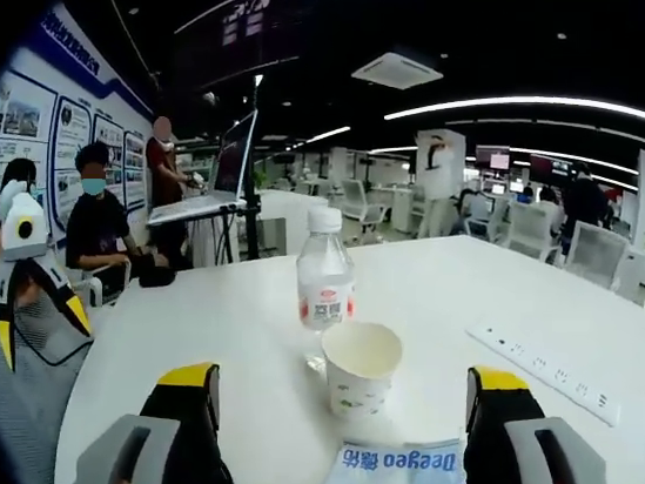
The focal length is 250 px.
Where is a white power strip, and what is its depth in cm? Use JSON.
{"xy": [541, 364], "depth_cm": 23.8}
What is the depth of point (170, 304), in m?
0.38
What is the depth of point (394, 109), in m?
4.49
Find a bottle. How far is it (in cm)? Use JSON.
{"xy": [323, 262], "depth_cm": 22.8}
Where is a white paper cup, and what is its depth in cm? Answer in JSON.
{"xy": [363, 350], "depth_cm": 19.5}
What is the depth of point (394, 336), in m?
0.21
